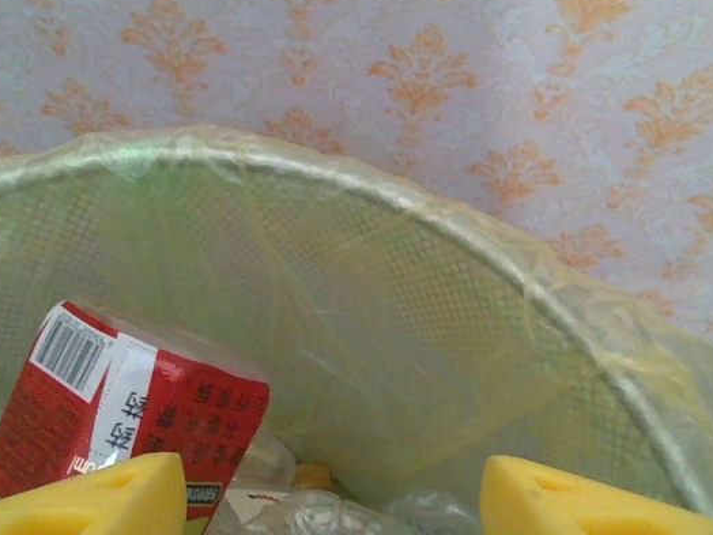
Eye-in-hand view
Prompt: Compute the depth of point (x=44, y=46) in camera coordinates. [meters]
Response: 0.307 m

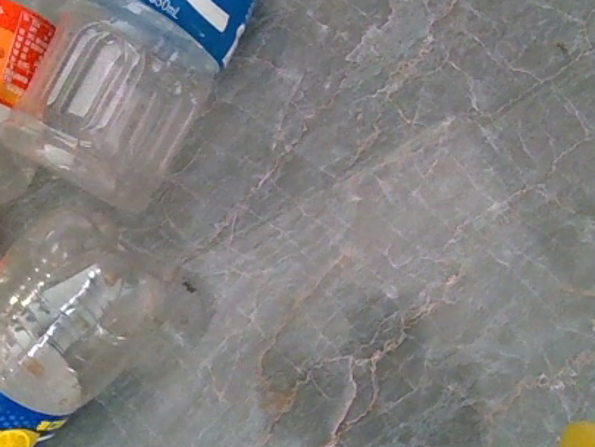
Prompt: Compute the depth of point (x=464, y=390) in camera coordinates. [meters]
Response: 0.226 m

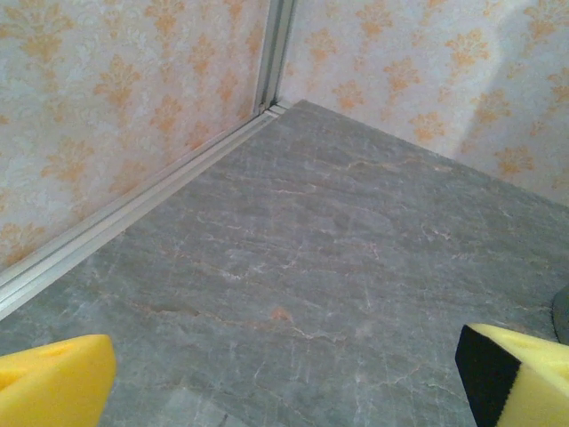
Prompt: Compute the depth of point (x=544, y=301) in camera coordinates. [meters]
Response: 0.377 m

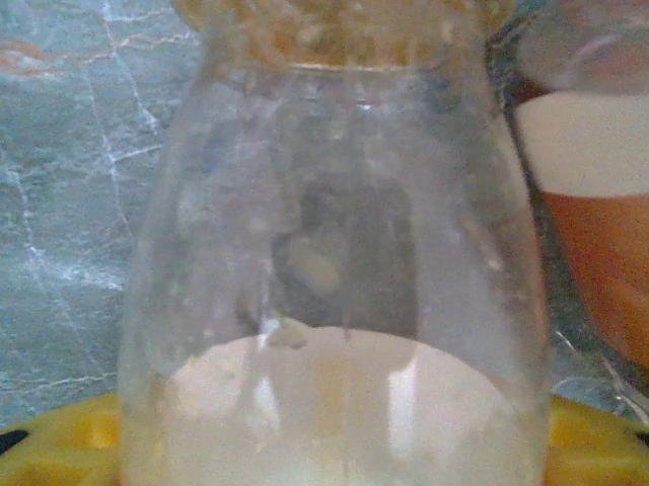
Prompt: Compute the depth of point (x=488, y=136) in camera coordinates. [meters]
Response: 0.078 m

